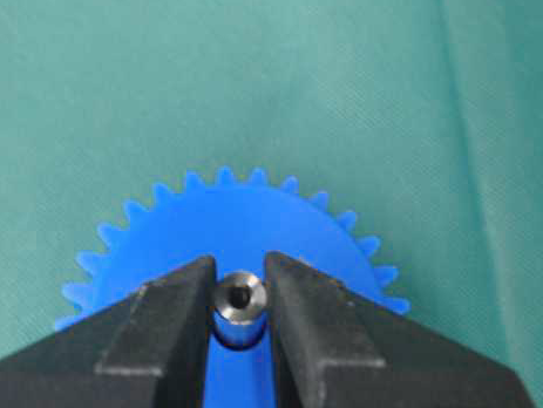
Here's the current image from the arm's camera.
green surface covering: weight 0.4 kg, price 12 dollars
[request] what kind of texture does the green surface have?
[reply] fine, fabric-like weave
[request] How much distance separates the camera from the gear located at <232, 224>? [millimeters] A rough figure will do. Format: JSON
[reply] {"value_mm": 186}
[request] How much distance separates the camera from the pin located at <239, 305>? [millimeters] A rough figure will do. Format: JSON
[reply] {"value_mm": 148}
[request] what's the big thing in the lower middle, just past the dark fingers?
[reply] it's a blue gear with teeth around its edge.
[request] Looking at this photo, would you say the point at <253, 385> is nearer to the camera than the point at <109, 87>? Format: JSON
[reply] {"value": true}
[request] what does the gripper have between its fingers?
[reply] it has a small shiny, metallic-looking cylinder with a dark hole in its end.
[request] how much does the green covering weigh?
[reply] the green covering weighs 0.4 kg.
